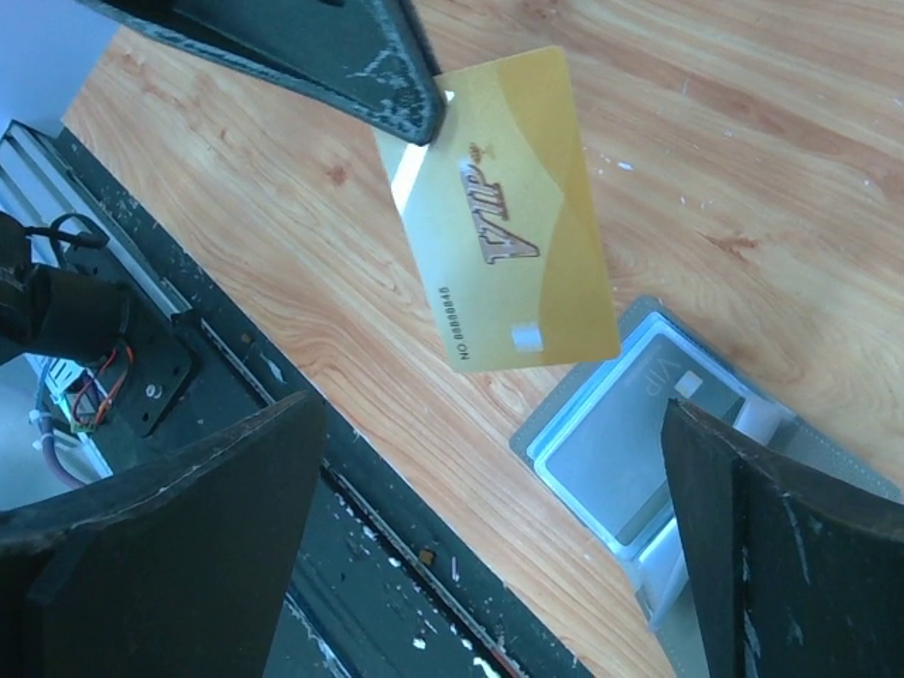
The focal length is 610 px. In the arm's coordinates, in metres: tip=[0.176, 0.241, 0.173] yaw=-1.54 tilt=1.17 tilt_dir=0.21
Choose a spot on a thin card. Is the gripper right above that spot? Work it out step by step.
Thin card: at (489, 187)
Where the gripper would land: (630, 448)
Gap right in the image ≈ 0.002 m
Gap up in the image ≈ 0.057 m
Image right, in the arm's axes = (cos(yaw), sin(yaw)) = (cos(-1.54), sin(-1.54)) = (0.031, -1.000)
Image up, in the arm's axes = (-sin(yaw), cos(yaw)) = (1.000, 0.031)
Move = gap right · image right + gap up · image up = 0.002 · (0.031, -1.000) + 0.057 · (1.000, 0.031) = (0.057, 0.000) m
Goal = tip + move = (0.176, 0.241) + (0.057, 0.000) = (0.233, 0.241) m
Length of the move = √(0.057² + 0.000²) = 0.057 m
Lined up (within 0.02 m)? 0.057 ≥ 0.02, so no
